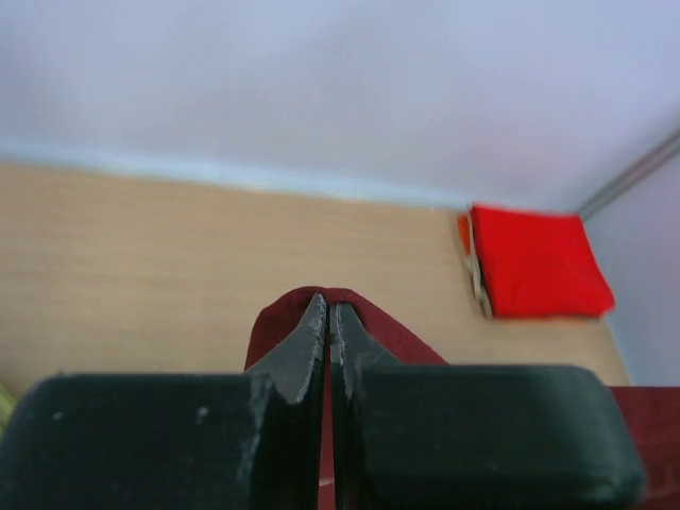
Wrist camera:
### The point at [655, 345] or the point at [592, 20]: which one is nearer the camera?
the point at [592, 20]

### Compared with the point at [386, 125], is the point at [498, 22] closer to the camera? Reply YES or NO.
YES

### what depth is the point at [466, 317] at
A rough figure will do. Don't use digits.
seventy-two centimetres

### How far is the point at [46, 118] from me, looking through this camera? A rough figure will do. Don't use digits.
sixty-one centimetres

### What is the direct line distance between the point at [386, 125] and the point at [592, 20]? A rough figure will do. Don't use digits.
thirty-one centimetres

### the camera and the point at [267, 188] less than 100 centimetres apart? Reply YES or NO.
YES

